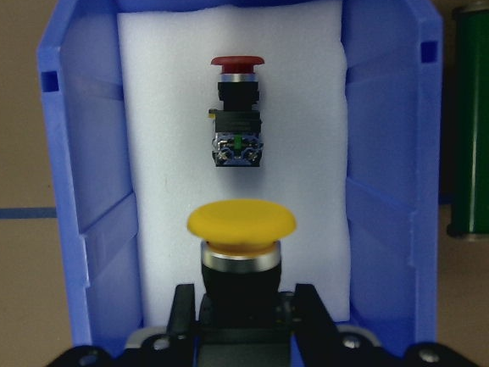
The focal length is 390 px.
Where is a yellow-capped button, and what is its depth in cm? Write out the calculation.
Pixel: (247, 225)
Opposite edges: (187, 225), (296, 225)
Span in pixels = 296 - 187 = 109 px
True span ≈ 4.2 cm
Depth = focal length * true span / span in pixels = 390 * 4.2 / 109 = 15.0 cm
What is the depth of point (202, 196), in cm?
29.3
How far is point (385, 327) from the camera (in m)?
0.246
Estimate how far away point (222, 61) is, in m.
0.266
